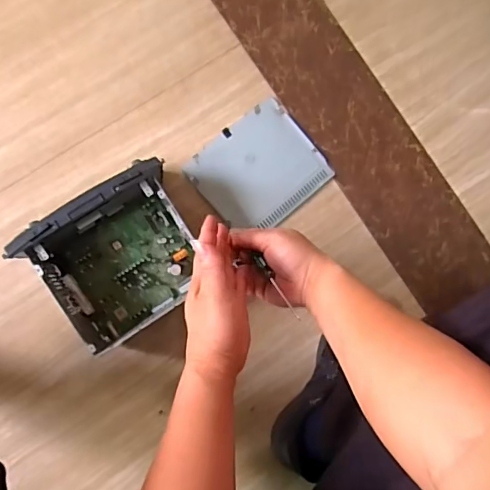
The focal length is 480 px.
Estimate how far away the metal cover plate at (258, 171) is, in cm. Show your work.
Edge pixels: (213, 209), (304, 132)
Actual size ≈ 18.1 cm
Apparent size = sqrt((304 - 213)^2 + (209 - 132)^2) = 119 px
Depth = focal length * actual size / apparent size = 480 * 18.1 / 119 = 73.0 cm
